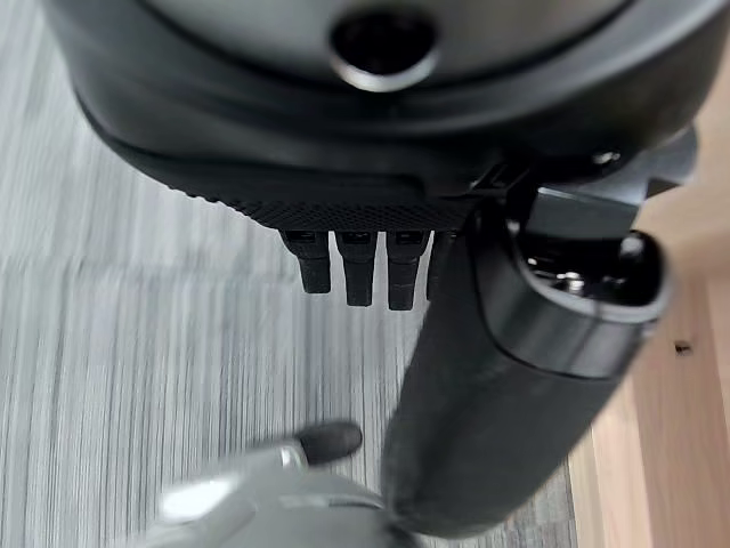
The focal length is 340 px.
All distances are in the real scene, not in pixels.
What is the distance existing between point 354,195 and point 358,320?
515 millimetres

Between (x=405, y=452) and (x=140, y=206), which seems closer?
(x=405, y=452)

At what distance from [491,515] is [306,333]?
491 millimetres

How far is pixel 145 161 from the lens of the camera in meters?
0.060

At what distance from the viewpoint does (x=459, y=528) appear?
3.29 inches

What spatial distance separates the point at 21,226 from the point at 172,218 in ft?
0.599

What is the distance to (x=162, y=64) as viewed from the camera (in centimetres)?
4.4

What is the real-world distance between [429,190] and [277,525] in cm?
19.8

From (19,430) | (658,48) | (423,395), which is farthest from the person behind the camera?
(19,430)

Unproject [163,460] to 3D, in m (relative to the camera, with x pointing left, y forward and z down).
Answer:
(0.294, 0.469, 0.235)

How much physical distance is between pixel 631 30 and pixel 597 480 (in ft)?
2.400

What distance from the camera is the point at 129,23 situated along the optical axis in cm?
4.1

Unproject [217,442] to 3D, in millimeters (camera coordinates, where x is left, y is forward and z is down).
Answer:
(231, 491, 220)

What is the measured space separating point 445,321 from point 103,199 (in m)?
0.604

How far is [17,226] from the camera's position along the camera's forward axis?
0.458 m

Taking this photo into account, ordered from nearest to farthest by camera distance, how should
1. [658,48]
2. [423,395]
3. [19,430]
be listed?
[658,48] < [423,395] < [19,430]

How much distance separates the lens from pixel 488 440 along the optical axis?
67mm

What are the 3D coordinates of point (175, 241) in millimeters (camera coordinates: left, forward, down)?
(303, 511, -67)

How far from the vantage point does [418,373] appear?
7.8 cm

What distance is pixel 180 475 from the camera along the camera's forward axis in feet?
1.547

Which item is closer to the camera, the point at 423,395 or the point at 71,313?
the point at 423,395

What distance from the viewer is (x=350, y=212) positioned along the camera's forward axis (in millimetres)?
78

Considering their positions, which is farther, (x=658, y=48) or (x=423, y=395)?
(x=423, y=395)
